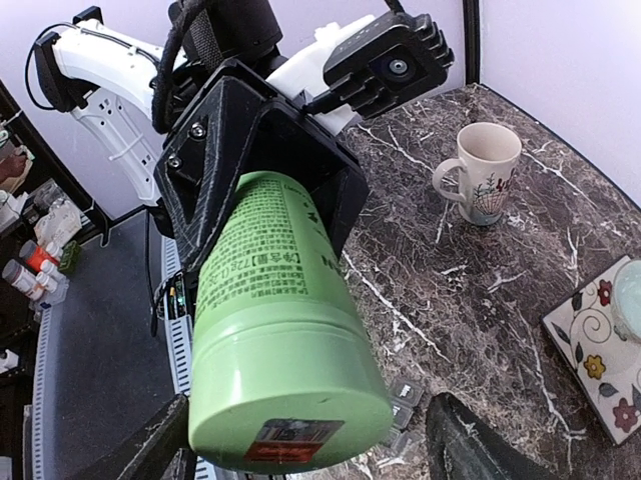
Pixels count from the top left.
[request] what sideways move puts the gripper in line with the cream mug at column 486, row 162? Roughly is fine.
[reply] Looks like 9 inches to the right.
